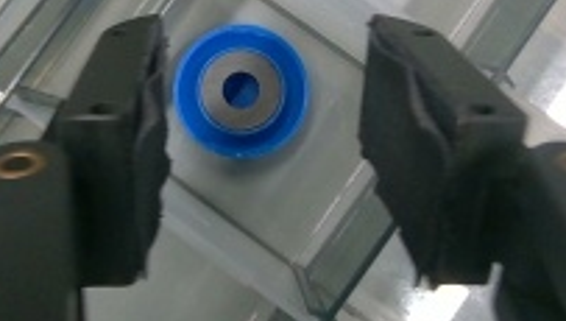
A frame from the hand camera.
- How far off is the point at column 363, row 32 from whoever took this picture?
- Looks like 12.0 cm.
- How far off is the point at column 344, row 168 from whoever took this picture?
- Looks like 14.1 cm.
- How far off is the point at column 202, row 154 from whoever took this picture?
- Looks like 13.9 cm.
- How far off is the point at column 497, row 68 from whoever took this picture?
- Looks like 10.0 cm.
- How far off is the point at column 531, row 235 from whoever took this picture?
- Looks like 7.0 cm.
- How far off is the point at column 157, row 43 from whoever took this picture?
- Looks like 9.2 cm.
